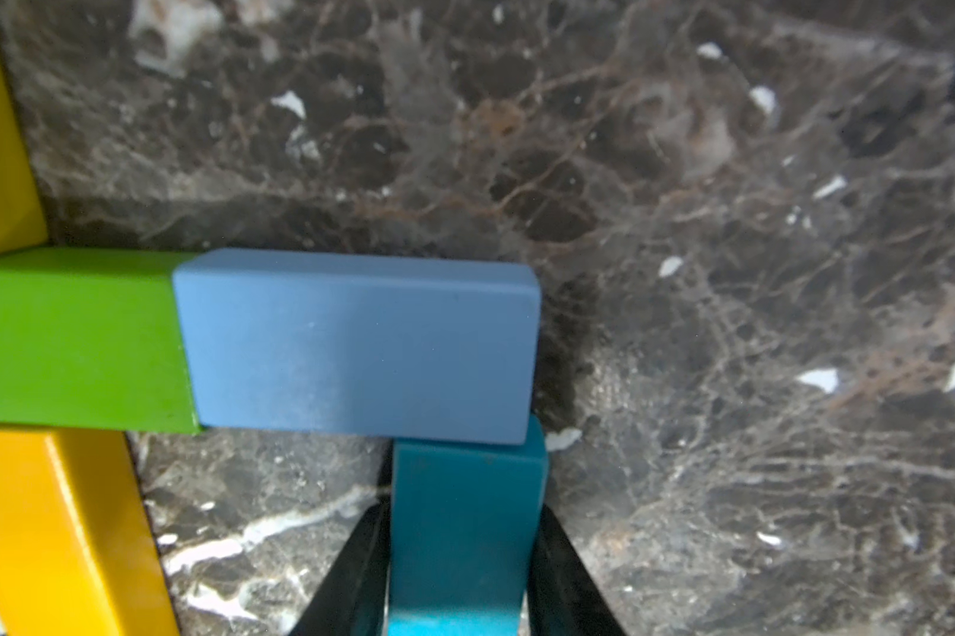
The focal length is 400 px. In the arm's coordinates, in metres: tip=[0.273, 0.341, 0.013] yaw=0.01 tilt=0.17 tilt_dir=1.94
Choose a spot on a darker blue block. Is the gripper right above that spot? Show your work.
Darker blue block: at (462, 529)
Spot straight below the gripper: (456, 515)
Error right in the picture ≈ 0.001 m
Error up in the picture ≈ 0.012 m, ignoring height (the point only appears below the landing spot because of the viewpoint)
Picture right, in the arm's axes = (cos(yaw), sin(yaw)) = (cos(0.01), sin(0.01)) = (1.000, 0.010)
Picture up, in the arm's axes = (-sin(yaw), cos(yaw)) = (-0.010, 1.000)
Move = error right × picture right + error up × picture up = 0.001 × (1.000, 0.010) + 0.012 × (-0.010, 1.000) = (0.001, 0.012) m
New position = tip + move = (0.273, 0.341) + (0.001, 0.012) = (0.274, 0.353) m
Distance to move = √(0.001² + 0.012²) = 0.012 m
Lined up (within 0.02 m)? 0.012 < 0.02, so yes
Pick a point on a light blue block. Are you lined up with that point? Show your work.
Light blue block: at (359, 349)
Spot straight below the gripper: (456, 515)
Error right in the picture ≈ -0.017 m
Error up in the picture ≈ 0.047 m
Picture right, in the arm's axes = (cos(yaw), sin(yaw)) = (cos(0.01), sin(0.01)) = (1.000, 0.010)
Picture up, in the arm's axes = (-sin(yaw), cos(yaw)) = (-0.010, 1.000)
Move = error right × picture right + error up × picture up = -0.017 × (1.000, 0.010) + 0.047 × (-0.010, 1.000) = (-0.017, 0.047) m
New position = tip + move = (0.273, 0.341) + (-0.017, 0.047) = (0.256, 0.388) m
Distance to move = √((-0.017)² + 0.047²) = 0.050 m
Lined up (within 0.02 m)? 0.050 ≥ 0.02, so no
